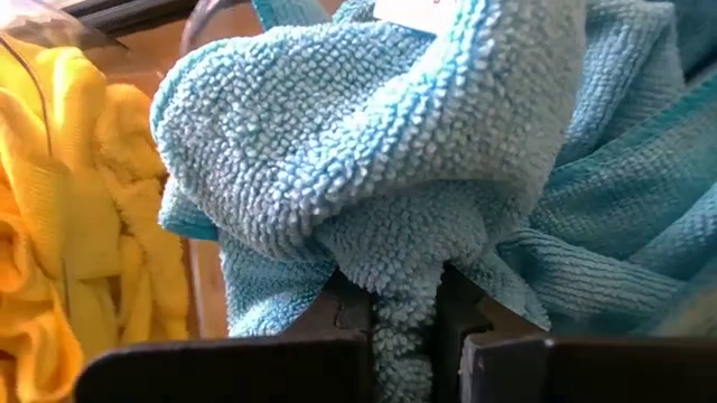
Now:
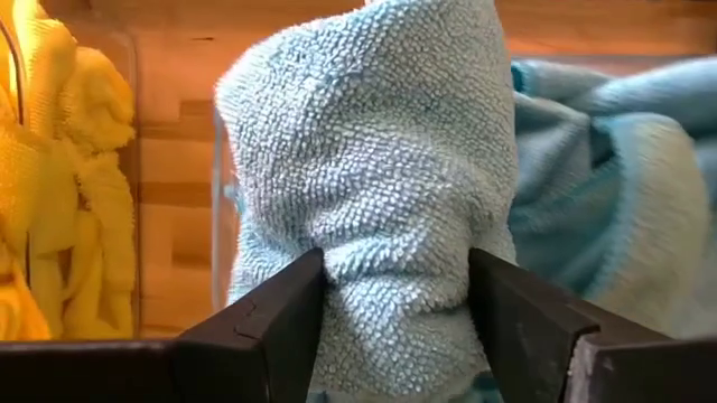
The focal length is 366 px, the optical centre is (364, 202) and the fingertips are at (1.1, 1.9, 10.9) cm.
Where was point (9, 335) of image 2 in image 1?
[44, 362]
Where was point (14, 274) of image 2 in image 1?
[52, 300]
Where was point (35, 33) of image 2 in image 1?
[66, 73]
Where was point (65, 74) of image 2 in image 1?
[98, 108]
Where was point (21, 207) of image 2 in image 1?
[49, 231]
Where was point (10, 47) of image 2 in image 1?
[36, 86]
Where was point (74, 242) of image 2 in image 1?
[119, 267]
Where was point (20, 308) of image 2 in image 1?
[56, 333]
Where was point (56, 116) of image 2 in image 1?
[93, 148]
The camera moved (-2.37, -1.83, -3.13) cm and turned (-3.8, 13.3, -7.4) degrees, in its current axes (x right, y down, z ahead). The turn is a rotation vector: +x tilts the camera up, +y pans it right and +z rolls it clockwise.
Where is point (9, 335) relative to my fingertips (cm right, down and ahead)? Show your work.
Match in image 1: (44, 362)
Lens distortion: small
Corrected for the turn = (44, 362) rotated by (3.8, -13.3, 7.4) degrees = (-159, 317)
Disparity in x = -159 - 9 = -168 px
Pixels from centre = -159 - 364 = -523 px
Depth = (focal length · move right - pixels from centre · move ahead) / disparity = (366 · (-2.37) - (-523) · (-3.13)) / (-168) = (-867.42 - 1636.99) / (-168) = -2504.41 / (-168) = 14.9 cm
Right of the camera ≈ -14.6 cm
Down from the camera ≈ 5.5 cm
From the fingertips = (right, down, depth) - fingertips = (-14.6, 5.5, 14.9) - (1.1, 1.9, 10.9) = (-15.7, 3.6, 4.0) cm
Would the fingertips close on that exact spot? no
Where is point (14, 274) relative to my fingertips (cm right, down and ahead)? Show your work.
Match in image 1: (52, 300)
Lens distortion: small
Corrected for the turn = (52, 300) rotated by (3.8, -13.3, 7.4) degrees = (-141, 240)
Disparity in x = -141 - 14 = -155 px
Pixels from centre = -141 - 364 = -505 px
Depth = (focal length · move right - pixels from centre · move ahead) / disparity = (366 · (-2.37) - (-505) · (-3.13)) / (-155) = (-867.42 - 1580.65) / (-155) = -2448.07 / (-155) = 15.8 cm
Right of the camera ≈ -15.3 cm
Down from the camera ≈ 3.2 cm
From the fingertips = (right, down, depth) - fingertips = (-15.3, 3.2, 15.8) - (1.1, 1.9, 10.9) = (-16.4, 1.3, 4.9) cm
Would the fingertips close on that exact spot? no
